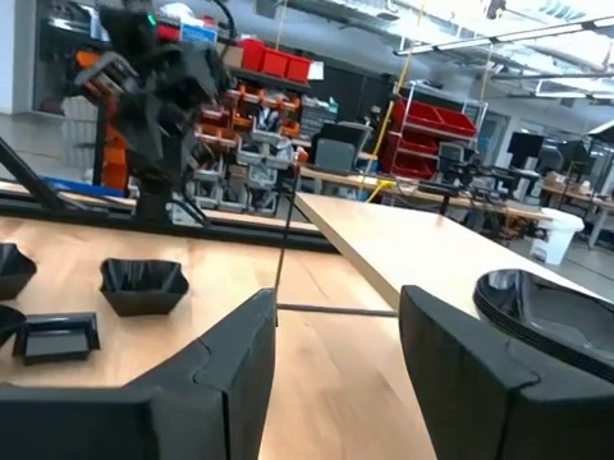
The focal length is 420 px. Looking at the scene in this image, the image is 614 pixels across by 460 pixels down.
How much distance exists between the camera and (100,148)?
2310 millimetres

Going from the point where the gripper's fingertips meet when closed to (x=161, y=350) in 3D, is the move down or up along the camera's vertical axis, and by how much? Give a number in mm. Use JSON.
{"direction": "down", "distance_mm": 99}

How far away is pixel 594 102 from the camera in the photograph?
469.9 centimetres

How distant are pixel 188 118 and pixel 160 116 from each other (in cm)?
3.8

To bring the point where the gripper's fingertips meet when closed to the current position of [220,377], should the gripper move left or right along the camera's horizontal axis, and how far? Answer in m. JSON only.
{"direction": "left", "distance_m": 0.020}

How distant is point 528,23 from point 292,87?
3.57 metres

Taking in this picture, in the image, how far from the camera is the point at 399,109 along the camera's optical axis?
12.183 feet

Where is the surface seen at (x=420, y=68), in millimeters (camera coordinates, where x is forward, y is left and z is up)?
(4684, -1250, 1792)

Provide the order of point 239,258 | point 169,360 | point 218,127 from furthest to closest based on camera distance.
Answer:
point 218,127 > point 239,258 > point 169,360

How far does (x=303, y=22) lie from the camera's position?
14.195 feet

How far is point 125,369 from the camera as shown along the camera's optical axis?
0.37m

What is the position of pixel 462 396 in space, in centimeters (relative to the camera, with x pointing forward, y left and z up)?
(7.5, -2.8, -3.0)

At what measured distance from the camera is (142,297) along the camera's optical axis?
0.44 meters

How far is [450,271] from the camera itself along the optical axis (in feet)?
1.10

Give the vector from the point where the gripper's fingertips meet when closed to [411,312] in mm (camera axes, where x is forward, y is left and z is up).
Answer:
(-11, -17, 0)

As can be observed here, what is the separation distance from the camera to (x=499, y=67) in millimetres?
4689

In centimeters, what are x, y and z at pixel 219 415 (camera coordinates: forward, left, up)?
(5.7, 1.2, -2.6)

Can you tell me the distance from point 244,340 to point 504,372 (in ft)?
0.14

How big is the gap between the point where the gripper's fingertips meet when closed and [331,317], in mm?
462

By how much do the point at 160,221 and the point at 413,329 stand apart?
66.6 cm

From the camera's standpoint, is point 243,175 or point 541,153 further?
point 541,153

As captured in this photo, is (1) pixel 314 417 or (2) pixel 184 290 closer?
(1) pixel 314 417

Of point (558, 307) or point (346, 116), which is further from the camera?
point (346, 116)

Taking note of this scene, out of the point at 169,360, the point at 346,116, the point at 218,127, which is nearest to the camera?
the point at 169,360

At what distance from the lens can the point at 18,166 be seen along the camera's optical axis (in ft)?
2.08

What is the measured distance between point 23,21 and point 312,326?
451.8 centimetres

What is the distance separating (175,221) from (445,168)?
136.10 inches
